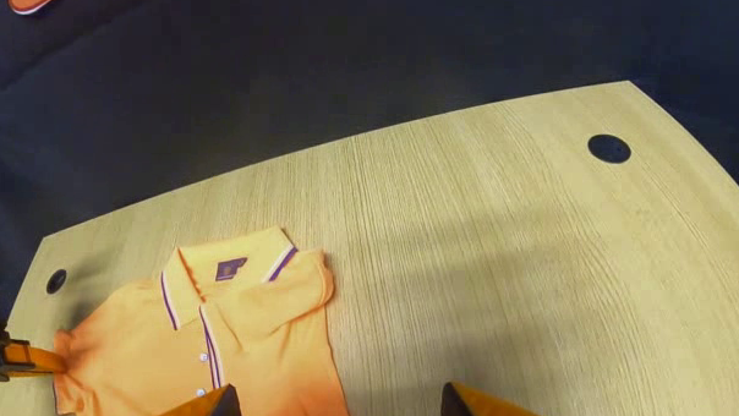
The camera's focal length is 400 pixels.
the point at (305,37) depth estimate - 41.2 cm
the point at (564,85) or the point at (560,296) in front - The point at (560,296)
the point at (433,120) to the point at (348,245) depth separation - 12.8 cm
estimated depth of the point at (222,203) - 52.9 cm
